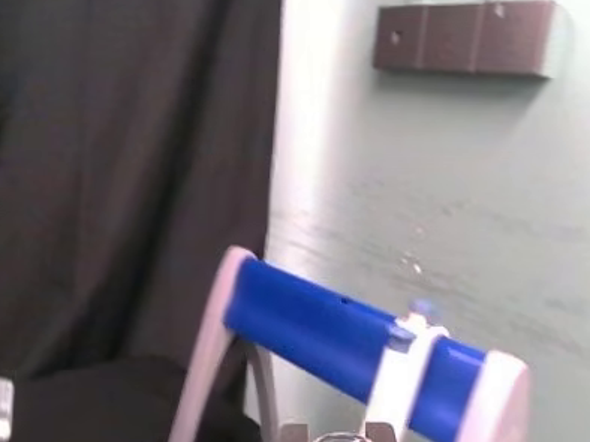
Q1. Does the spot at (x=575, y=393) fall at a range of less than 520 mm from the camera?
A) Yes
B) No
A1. B)

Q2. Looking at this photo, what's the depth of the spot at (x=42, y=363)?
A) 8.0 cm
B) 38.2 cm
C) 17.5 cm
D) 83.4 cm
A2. D)

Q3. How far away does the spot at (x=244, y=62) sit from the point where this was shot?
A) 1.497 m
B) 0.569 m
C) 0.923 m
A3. C)

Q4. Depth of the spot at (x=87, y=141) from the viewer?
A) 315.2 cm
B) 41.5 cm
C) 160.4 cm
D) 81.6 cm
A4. D)

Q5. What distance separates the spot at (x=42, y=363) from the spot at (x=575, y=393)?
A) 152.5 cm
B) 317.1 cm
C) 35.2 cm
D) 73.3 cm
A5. D)

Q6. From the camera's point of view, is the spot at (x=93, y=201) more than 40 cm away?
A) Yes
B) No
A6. A)

